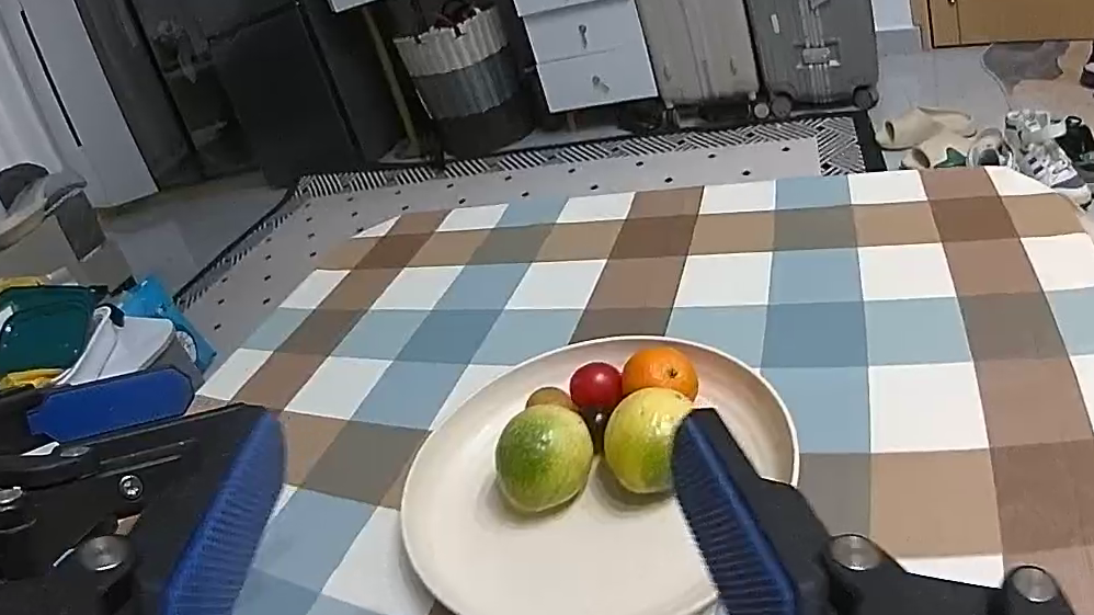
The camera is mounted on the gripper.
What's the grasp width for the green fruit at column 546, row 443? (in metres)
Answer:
0.046 metres
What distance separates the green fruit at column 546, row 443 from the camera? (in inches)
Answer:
12.0 inches
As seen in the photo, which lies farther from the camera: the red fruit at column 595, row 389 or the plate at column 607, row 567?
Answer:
the red fruit
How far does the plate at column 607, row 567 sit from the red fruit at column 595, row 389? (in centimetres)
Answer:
10.2 centimetres
